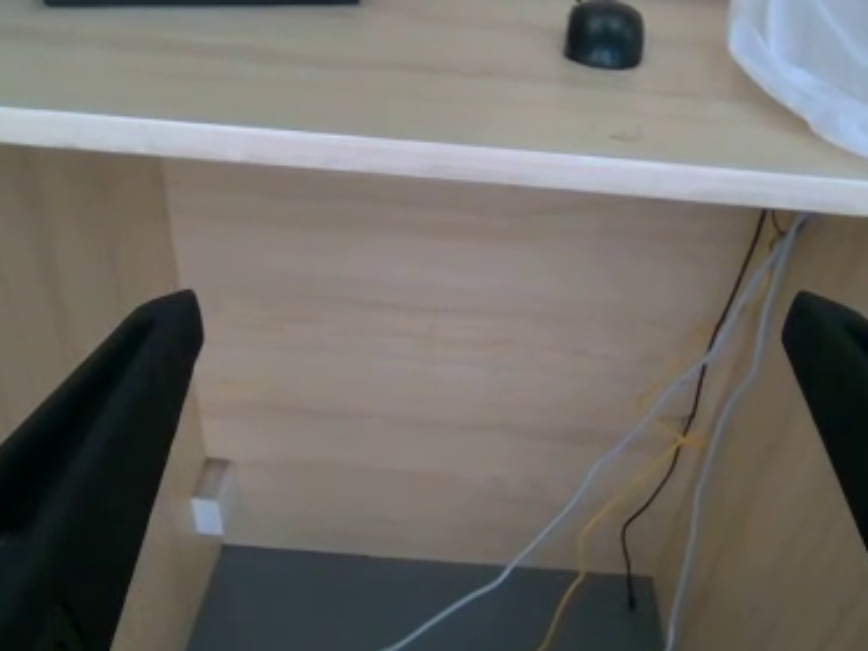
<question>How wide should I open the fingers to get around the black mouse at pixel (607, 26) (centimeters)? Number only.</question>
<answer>5.2</answer>
